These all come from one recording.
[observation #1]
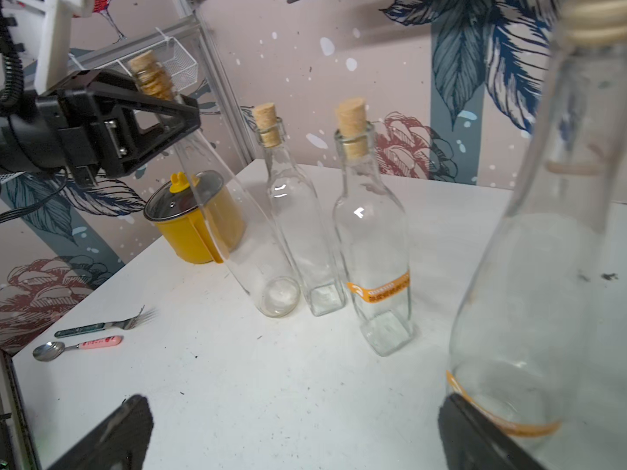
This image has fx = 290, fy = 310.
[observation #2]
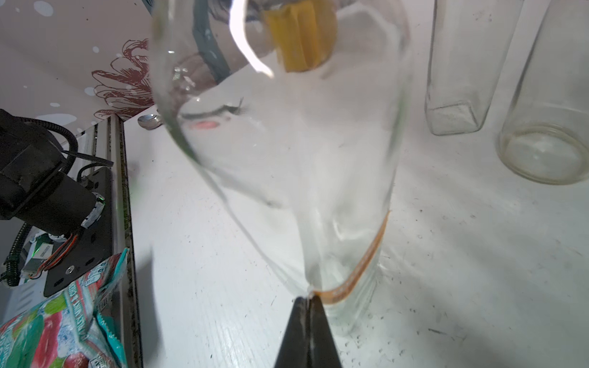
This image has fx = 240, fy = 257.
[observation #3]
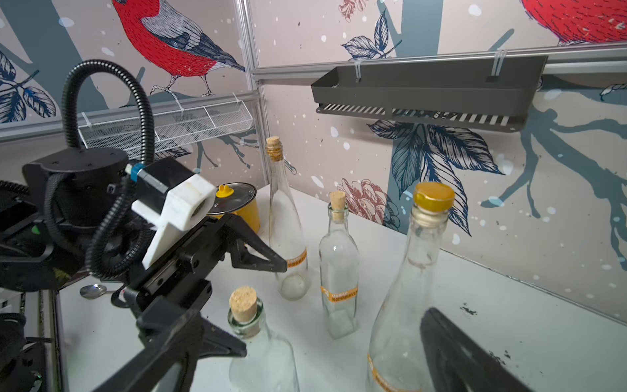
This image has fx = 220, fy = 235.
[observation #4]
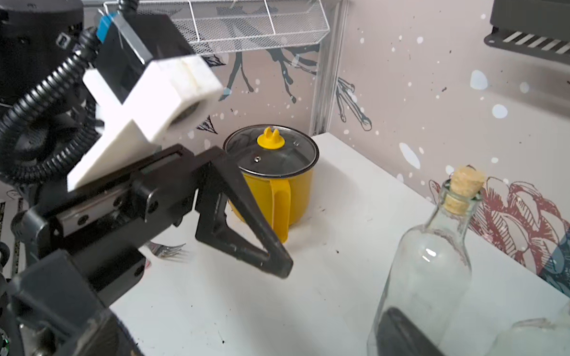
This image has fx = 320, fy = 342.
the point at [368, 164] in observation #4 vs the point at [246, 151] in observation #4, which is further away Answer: the point at [368, 164] in observation #4
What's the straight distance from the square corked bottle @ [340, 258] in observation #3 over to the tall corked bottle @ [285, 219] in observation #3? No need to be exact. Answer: 13 centimetres
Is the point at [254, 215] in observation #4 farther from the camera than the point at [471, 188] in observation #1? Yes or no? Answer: no
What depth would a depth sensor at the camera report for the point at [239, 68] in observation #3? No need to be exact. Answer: 81 centimetres
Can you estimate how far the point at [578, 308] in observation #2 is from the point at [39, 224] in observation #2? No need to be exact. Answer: 52 centimetres
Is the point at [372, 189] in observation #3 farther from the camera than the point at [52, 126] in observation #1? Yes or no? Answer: yes
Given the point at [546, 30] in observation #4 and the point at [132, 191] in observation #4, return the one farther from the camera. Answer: the point at [546, 30] in observation #4
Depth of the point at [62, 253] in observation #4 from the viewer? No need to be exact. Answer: 13 centimetres
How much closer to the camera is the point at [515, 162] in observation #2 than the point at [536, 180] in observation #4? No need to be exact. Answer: 37 centimetres
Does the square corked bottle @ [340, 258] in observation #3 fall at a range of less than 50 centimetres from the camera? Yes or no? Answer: yes
